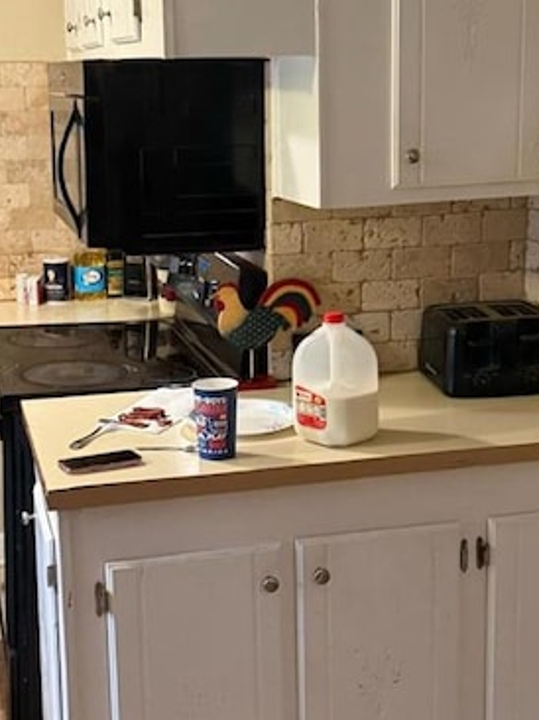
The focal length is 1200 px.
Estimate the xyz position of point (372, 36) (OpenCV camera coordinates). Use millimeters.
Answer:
(208, -655, 2412)

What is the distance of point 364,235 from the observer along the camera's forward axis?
2794 mm

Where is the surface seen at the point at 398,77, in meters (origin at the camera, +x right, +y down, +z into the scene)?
(0.26, -0.58, 2.44)

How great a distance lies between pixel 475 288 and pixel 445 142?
508 mm

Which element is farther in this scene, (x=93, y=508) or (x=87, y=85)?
(x=87, y=85)

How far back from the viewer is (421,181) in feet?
8.22

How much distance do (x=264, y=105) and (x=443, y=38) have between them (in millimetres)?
473

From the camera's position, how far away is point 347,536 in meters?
2.30

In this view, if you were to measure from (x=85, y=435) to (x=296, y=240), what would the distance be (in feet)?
2.31

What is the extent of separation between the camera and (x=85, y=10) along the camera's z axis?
10.3 feet

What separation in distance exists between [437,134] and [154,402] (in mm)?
827

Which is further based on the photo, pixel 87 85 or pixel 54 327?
pixel 54 327

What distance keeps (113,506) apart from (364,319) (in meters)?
0.93

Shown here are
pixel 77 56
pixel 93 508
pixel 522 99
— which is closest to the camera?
pixel 93 508

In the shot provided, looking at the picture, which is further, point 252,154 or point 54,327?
point 54,327

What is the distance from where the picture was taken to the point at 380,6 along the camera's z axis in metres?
2.40

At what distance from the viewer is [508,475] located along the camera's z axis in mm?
2369

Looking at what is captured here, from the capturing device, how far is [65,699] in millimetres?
2214

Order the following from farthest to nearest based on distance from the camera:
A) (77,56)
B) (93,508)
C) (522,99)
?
(77,56) > (522,99) > (93,508)

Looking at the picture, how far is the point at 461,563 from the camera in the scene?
2376 millimetres

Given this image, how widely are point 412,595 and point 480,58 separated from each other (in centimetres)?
110

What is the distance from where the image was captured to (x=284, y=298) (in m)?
2.74

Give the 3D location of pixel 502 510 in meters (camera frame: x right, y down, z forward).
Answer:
(0.46, 0.29, 2.38)
